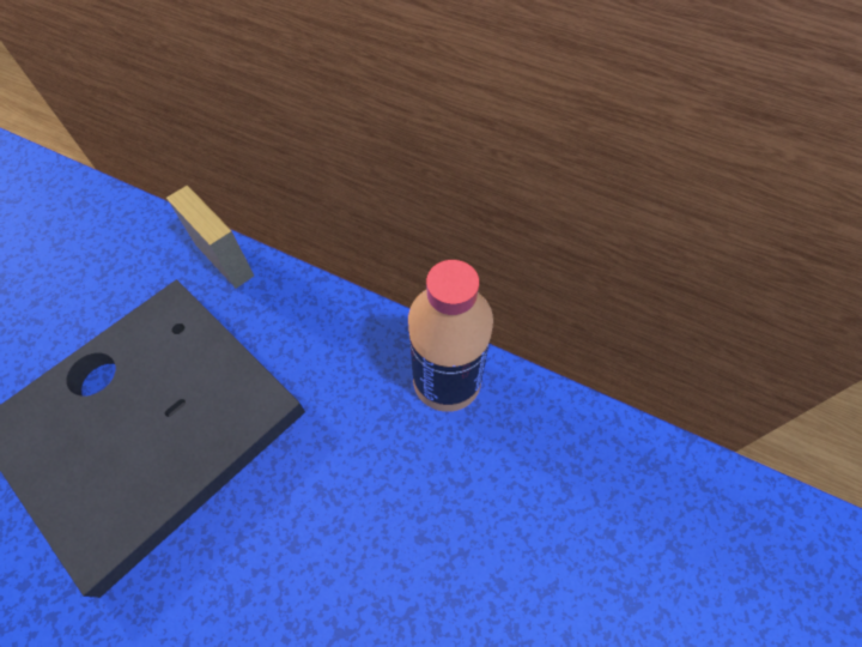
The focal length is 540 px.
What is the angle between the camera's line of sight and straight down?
29°
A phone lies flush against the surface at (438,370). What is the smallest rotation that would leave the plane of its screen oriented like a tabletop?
90°
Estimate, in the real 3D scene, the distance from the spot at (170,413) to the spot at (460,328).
238 mm
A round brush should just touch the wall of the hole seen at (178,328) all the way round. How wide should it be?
10 mm
